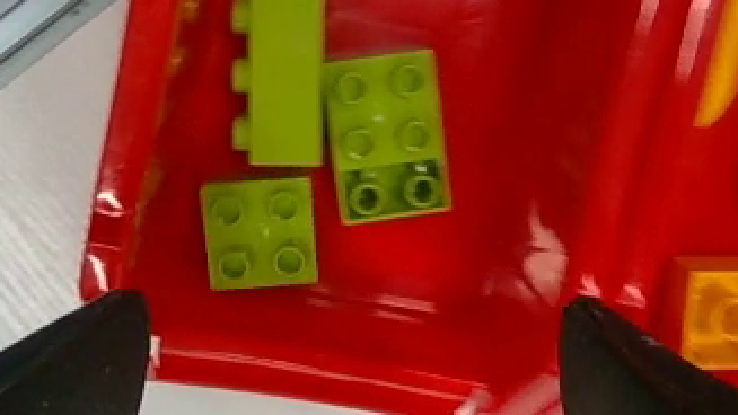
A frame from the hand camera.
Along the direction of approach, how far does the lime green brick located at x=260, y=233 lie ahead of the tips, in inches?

3.0in

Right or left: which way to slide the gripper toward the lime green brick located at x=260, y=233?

left

